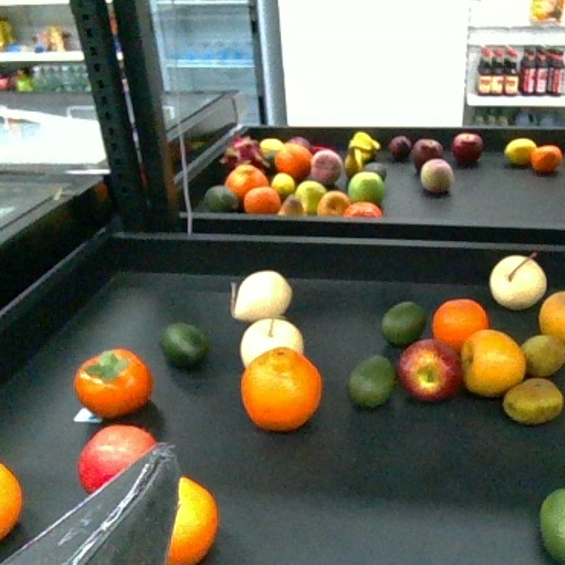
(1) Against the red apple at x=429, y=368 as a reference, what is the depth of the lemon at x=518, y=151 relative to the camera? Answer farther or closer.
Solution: farther
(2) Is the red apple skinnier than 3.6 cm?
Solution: No
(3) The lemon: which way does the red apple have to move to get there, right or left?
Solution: right
